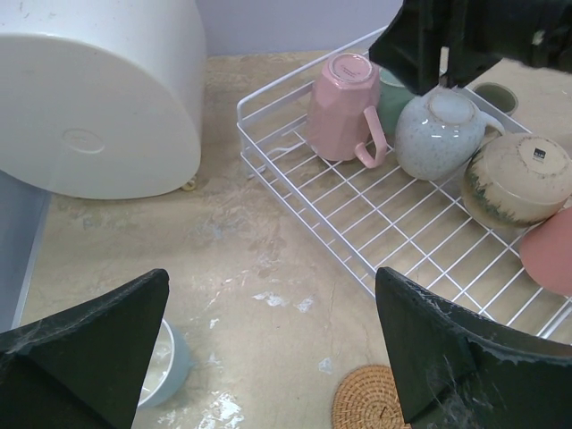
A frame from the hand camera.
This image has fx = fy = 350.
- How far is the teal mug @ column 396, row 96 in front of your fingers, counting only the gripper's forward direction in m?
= 0.326
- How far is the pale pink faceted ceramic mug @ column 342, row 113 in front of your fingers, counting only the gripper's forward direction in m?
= 0.264
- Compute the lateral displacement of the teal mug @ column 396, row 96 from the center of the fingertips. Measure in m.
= 0.144 right
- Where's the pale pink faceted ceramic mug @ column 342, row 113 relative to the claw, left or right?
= right
